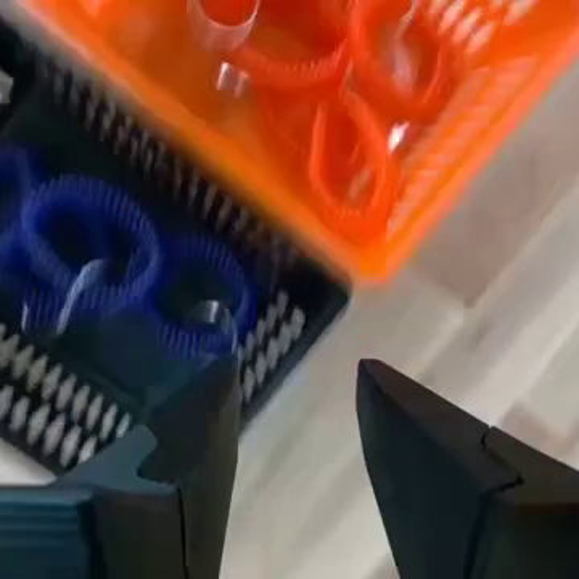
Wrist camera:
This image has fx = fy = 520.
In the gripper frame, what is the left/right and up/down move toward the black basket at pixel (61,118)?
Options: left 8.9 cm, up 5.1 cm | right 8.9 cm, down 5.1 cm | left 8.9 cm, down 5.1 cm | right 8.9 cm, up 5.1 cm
left 8.9 cm, up 5.1 cm

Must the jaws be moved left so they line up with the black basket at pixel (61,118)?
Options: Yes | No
Yes

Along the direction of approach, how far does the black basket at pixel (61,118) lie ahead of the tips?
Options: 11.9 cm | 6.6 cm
11.9 cm

